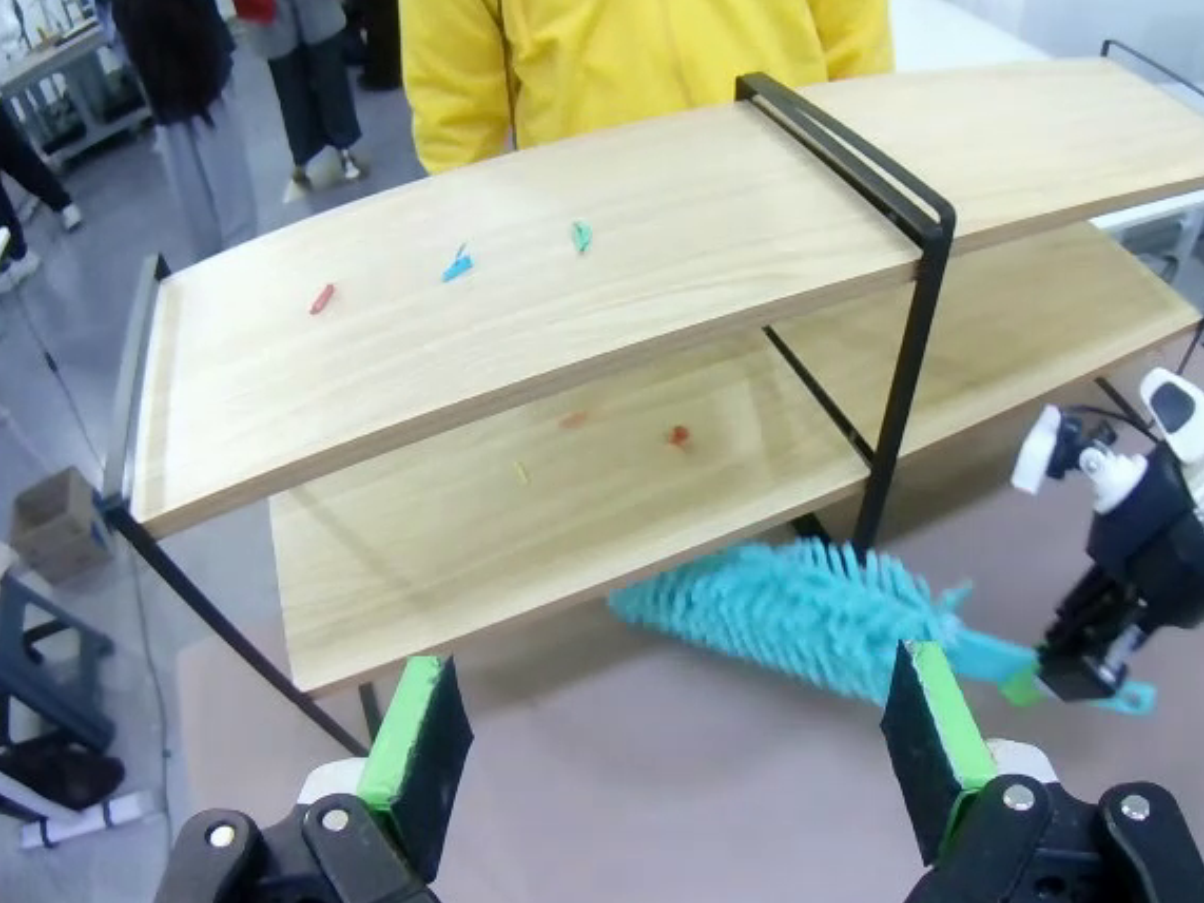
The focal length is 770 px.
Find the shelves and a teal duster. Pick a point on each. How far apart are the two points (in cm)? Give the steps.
Shelves: pixel (618, 264), depth: about 36.5 cm
Teal duster: pixel (798, 610), depth: about 48.4 cm
Offset across the image: about 22.1 cm
Depth offset = 48.4 - 36.5 = 11.9 cm
Total distance = sqrt(offset across the image^2 + depth offset^2) = sqrt(22.1^2 + 11.9^2) = 25.1 cm
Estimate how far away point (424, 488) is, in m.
0.516
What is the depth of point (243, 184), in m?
2.198
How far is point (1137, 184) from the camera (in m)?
0.410
